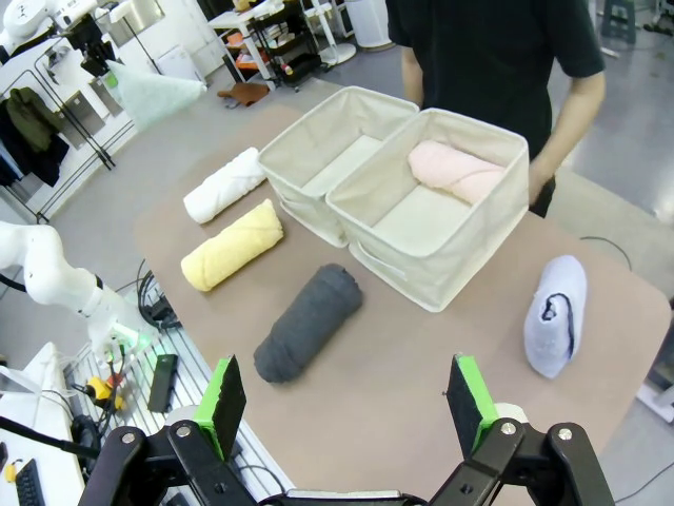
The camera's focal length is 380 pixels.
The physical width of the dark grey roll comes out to 3.0 in.
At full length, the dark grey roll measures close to 8.1 in.
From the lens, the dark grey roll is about 22.8 in away.
